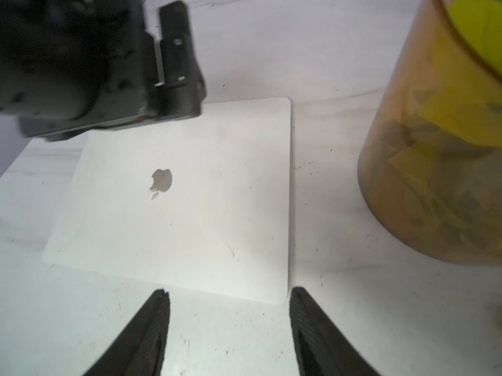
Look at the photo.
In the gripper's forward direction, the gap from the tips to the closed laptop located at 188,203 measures 0.159 metres.
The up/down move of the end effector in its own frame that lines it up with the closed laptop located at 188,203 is 0.058 metres down.
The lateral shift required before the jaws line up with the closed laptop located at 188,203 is 0.048 metres left.
